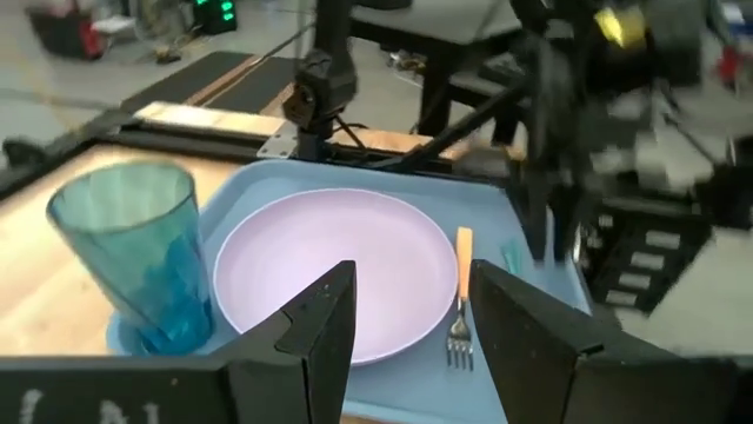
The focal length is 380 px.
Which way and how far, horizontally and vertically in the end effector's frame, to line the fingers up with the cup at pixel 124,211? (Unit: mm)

It's 212 millimeters left and 43 millimeters down in the gripper's frame.

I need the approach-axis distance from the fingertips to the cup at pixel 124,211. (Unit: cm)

Roughly 18.3 centimeters ahead of the tips.

